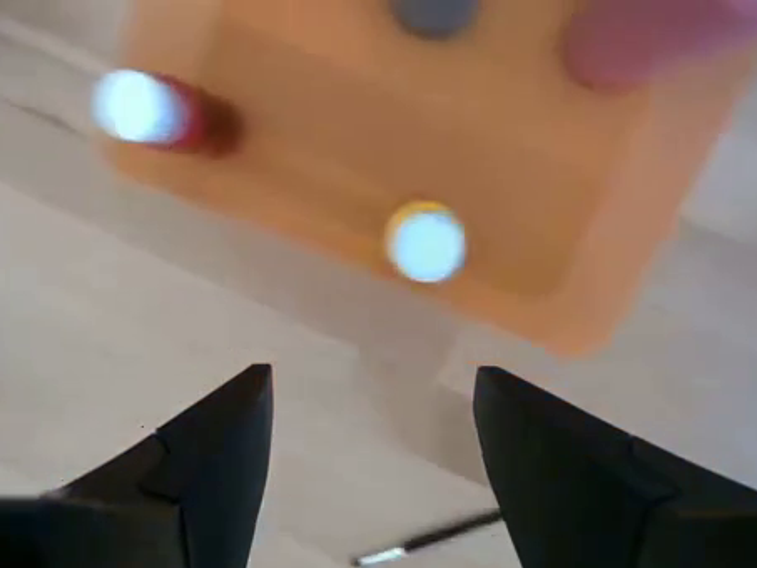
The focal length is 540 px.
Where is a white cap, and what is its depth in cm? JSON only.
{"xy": [139, 109], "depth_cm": 21.2}
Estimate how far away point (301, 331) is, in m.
0.329
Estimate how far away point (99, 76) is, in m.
0.314
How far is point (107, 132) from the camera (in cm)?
32.0
